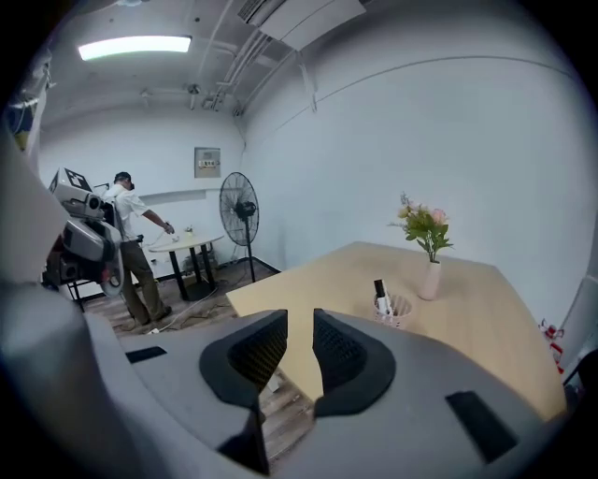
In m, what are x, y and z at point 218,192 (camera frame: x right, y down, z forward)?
(-1.432, -0.812, 2.201)

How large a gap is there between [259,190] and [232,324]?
2.269 m

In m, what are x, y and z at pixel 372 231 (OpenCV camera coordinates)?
(0.549, -0.054, 1.003)

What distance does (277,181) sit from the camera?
1.725 metres

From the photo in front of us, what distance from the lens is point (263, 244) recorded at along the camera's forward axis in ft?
7.620

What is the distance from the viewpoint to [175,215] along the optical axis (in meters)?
1.805

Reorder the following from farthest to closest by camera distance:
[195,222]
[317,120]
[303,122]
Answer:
[195,222] > [303,122] > [317,120]

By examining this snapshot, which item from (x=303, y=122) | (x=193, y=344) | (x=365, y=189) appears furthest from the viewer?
(x=303, y=122)

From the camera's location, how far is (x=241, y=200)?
1427 mm

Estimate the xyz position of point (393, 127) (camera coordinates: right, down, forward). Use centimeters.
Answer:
(64.5, -76.4, 71.3)

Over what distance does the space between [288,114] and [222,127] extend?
143.5cm

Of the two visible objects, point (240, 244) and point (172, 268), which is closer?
point (240, 244)

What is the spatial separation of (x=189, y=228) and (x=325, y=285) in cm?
199.8

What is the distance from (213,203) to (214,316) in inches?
71.65

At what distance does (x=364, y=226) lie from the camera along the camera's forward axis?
1.039 meters

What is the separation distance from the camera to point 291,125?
1.385 metres

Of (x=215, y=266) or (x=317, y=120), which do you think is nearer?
(x=317, y=120)

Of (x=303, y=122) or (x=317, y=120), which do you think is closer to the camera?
(x=317, y=120)

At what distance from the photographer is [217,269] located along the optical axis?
2284mm

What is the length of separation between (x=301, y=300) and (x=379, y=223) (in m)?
0.839

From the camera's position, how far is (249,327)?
0.069 metres

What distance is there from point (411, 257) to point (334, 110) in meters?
1.322

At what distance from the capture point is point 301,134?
1.308 m
